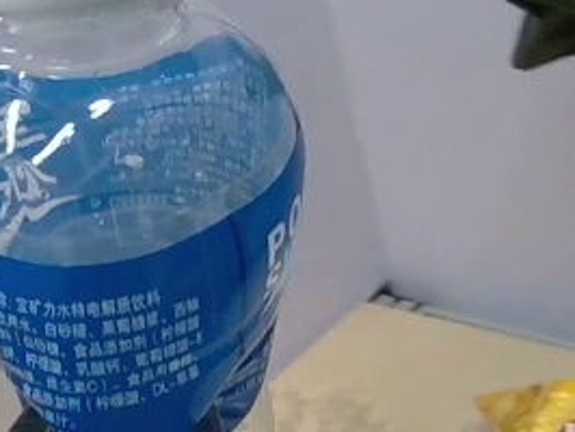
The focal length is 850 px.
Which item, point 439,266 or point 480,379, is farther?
point 439,266

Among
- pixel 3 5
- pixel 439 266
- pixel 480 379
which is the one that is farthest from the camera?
pixel 439 266

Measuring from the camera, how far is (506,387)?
811mm

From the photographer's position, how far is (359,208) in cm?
99.4

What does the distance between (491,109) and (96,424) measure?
2.553ft

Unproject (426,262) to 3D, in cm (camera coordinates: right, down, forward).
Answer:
(15.6, 5.5, 99.5)

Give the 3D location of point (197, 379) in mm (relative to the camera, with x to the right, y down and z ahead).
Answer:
(-12, 22, 110)

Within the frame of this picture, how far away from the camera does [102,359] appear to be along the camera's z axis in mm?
101

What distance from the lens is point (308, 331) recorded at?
0.952m

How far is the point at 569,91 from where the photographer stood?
0.785 metres

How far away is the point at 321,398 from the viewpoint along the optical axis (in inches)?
33.76

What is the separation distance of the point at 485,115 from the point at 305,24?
0.667ft

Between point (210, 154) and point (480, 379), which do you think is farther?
point (480, 379)

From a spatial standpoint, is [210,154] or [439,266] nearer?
[210,154]

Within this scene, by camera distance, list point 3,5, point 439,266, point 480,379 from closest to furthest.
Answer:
point 3,5 < point 480,379 < point 439,266

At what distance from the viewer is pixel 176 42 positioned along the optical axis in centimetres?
10.2

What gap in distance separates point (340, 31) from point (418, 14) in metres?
0.101

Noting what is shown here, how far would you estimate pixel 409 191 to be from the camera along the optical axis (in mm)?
963

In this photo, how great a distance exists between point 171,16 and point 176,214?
24 mm

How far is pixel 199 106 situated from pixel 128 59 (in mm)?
10

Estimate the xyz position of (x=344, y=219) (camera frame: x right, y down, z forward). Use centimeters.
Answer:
(6.2, 0.5, 97.9)

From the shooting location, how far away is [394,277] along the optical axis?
3.426ft
